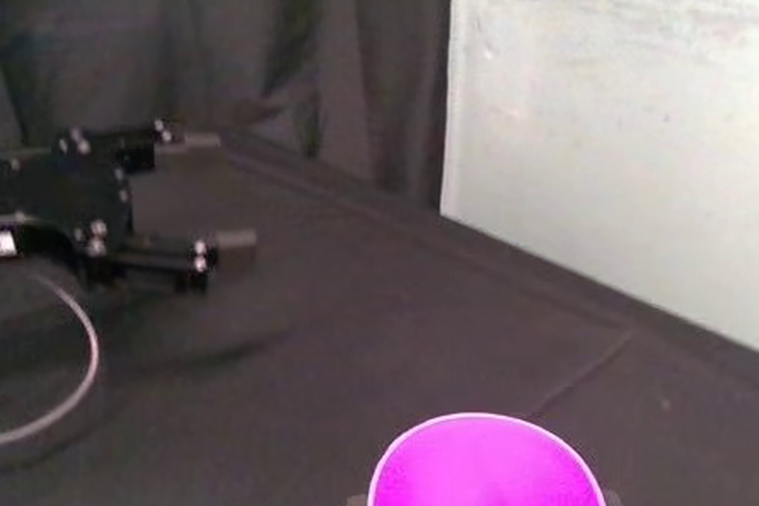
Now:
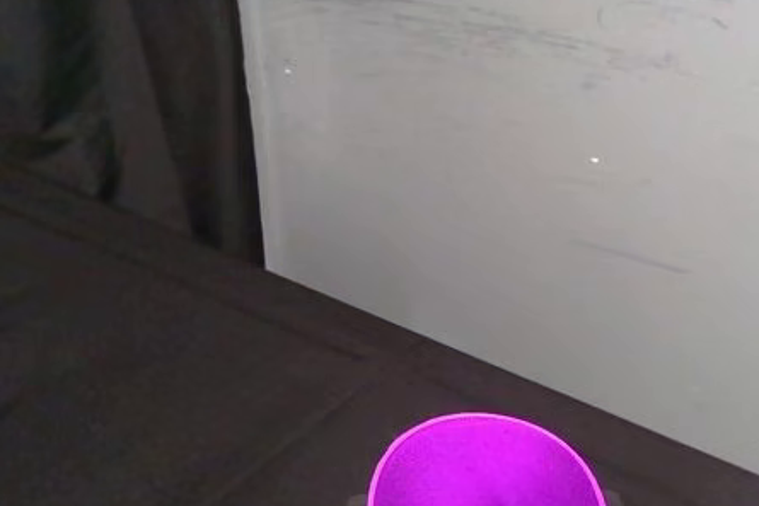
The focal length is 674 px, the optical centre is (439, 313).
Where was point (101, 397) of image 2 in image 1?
[373, 336]
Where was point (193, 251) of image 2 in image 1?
[423, 215]
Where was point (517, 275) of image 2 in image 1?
[710, 271]
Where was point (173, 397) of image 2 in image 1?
[440, 343]
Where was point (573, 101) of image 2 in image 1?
out of view
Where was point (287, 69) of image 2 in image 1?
[489, 53]
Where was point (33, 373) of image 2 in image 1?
[305, 309]
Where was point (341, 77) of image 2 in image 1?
[546, 63]
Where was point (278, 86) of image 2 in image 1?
[477, 70]
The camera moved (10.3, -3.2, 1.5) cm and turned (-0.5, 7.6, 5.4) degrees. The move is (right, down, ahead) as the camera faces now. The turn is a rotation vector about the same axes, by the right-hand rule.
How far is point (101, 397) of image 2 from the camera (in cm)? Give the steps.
Same point in image 1: (373, 336)
Lens distortion: small
With the camera's turn undone = (373, 336) rotated by (0.5, -7.6, -5.4) degrees = (283, 341)
Shift in x = 283 - 101 = 182 px
Pixels from centre = 283 - 439 = -156 px
Depth = (focal length * move right - pixels from centre * move ahead) / shift = (674 * 10.3 - (-156) * 1.5) / 182 = (6942.2 - (-234)) / 182 = 7176.2 / 182 = 39.4 cm
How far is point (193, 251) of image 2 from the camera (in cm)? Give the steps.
Same point in image 1: (423, 215)
Lens distortion: small
With the camera's turn undone = (423, 215) rotated by (0.5, -7.6, -5.4) degrees = (323, 214)
Shift in x = 323 - 193 = 130 px
Pixels from centre = 323 - 439 = -116 px
Depth = (focal length * move right - pixels from centre * move ahead) / shift = (674 * 10.3 - (-116) * 1.5) / 130 = (6942.2 - (-174)) / 130 = 7116.2 / 130 = 54.7 cm
